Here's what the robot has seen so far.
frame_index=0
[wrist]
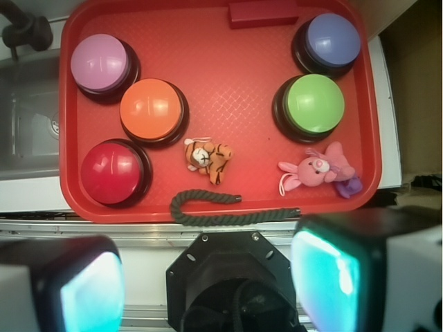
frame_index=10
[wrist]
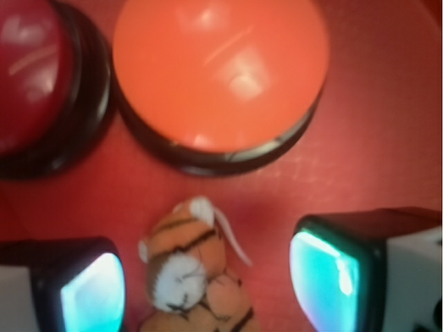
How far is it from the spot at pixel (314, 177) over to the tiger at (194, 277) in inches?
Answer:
2.7
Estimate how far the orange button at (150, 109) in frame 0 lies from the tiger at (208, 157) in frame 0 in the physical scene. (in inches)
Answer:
3.4
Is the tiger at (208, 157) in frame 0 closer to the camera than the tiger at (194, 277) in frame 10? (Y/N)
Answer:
N
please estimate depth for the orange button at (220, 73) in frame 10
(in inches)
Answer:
2.8
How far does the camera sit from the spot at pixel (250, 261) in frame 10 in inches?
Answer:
4.0
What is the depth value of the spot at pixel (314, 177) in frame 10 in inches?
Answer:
4.1
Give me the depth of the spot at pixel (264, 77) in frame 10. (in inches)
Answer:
2.8
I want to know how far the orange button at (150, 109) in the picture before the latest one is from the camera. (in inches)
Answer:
10.2
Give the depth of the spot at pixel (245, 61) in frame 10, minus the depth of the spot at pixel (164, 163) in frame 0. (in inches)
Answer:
-8.6
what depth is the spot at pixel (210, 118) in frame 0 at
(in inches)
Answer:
11.5
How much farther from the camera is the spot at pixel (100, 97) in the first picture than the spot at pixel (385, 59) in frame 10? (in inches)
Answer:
6.8
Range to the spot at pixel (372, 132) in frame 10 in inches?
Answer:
4.2
